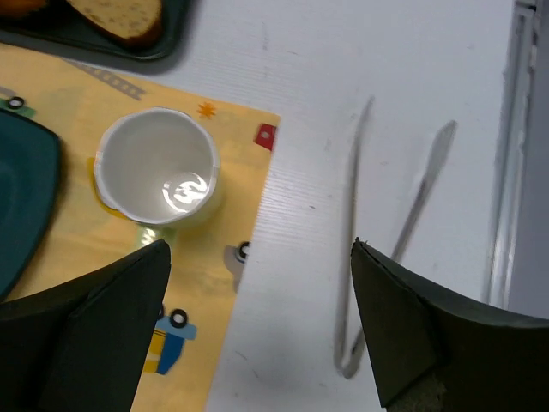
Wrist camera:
how far from the plate @ (29, 148) are the gripper tips right now
Reply in plain English.
The plate @ (29, 148) is 11.5 in away.
What's the sideways correction so the jaws line up with the bread @ (132, 21)? Reply in plain English.
Something like 5.5 in left.
Check whether the tray @ (57, 25) sits less than 7 in away from the jaw tips. Write 1 for yes and 0 for no.
0
5 in forward along the gripper axis — would that still leave it short of the bread @ (132, 21)? Write 1 for yes and 0 for no.
1
